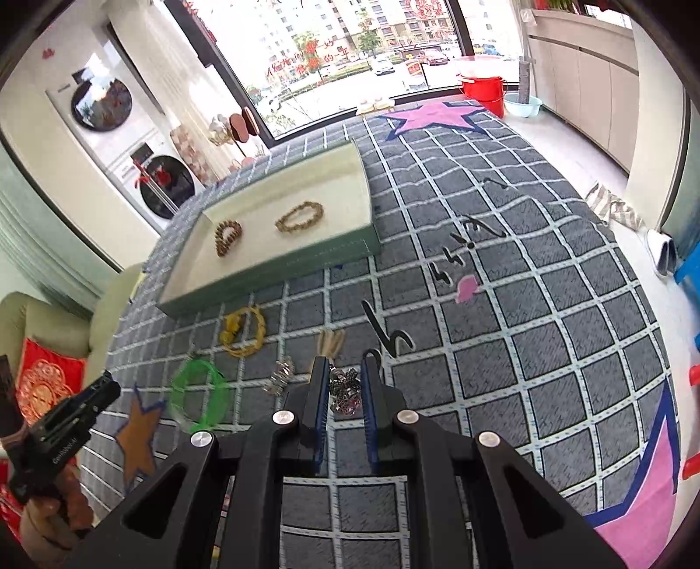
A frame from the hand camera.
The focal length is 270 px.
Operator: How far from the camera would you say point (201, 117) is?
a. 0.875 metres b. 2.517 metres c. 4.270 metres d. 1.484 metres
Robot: d. 1.484 metres
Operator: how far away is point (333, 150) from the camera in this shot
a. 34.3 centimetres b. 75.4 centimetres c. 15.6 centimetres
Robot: a. 34.3 centimetres
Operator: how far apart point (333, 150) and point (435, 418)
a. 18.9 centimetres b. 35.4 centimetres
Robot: b. 35.4 centimetres
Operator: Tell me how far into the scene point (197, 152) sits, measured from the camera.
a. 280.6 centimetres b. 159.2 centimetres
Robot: b. 159.2 centimetres
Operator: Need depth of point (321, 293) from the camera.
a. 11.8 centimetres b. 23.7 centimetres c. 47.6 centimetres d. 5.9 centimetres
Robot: b. 23.7 centimetres
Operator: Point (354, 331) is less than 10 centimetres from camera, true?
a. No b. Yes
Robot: a. No
